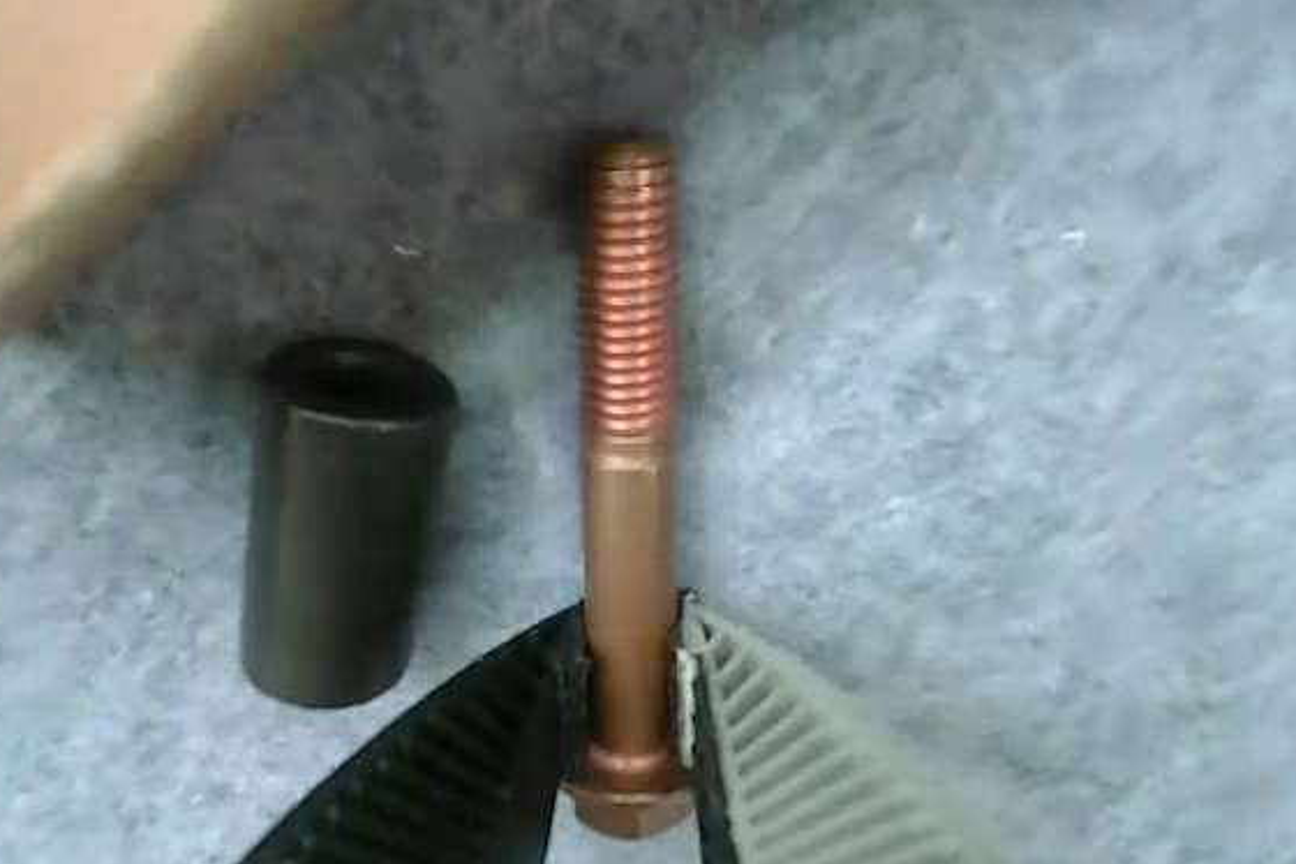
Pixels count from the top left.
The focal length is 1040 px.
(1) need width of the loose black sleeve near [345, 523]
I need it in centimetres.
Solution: Looks like 1.8 centimetres.
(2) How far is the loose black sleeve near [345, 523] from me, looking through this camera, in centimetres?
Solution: The depth is 9.7 centimetres.
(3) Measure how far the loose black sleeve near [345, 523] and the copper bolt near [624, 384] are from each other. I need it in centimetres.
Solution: approx 2.9 centimetres
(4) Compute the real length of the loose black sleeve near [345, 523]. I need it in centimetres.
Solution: Best guess, 3.8 centimetres.
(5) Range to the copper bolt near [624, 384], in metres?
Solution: Its depth is about 0.101 metres.
